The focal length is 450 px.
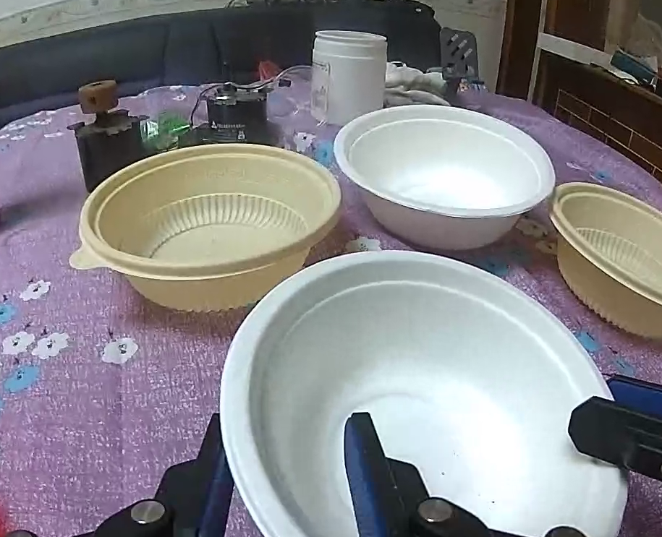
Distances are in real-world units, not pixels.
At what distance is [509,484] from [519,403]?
3.1cm

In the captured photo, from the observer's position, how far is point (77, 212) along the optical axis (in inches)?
12.22

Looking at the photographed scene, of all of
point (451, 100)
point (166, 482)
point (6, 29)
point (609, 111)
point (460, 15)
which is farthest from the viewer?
point (460, 15)

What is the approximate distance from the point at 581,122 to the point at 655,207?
3.135ft

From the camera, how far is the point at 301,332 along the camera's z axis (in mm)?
144

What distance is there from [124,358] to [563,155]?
0.501m

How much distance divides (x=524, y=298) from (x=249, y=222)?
194 mm

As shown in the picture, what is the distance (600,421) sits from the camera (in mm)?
115

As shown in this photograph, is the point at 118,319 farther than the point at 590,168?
No

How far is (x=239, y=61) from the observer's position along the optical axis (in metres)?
1.332

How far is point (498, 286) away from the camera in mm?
165

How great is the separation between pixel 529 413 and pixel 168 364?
159mm

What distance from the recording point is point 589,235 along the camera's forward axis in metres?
0.306

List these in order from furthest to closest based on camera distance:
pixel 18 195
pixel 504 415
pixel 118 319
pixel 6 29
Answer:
pixel 6 29, pixel 18 195, pixel 118 319, pixel 504 415

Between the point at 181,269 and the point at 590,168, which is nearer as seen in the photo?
the point at 181,269

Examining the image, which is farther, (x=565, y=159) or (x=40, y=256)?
(x=565, y=159)

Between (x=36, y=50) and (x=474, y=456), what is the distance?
1.710 m

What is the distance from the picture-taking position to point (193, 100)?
554 millimetres

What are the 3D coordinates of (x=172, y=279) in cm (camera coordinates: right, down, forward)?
(-6.8, 0.4, 18.3)

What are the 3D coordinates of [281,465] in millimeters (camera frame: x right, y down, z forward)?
(-14, 56, 116)

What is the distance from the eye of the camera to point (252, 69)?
1.349 meters

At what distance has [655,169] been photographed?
34.91 inches

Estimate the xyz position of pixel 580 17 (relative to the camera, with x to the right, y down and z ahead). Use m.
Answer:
(0.888, -0.895, 1.200)
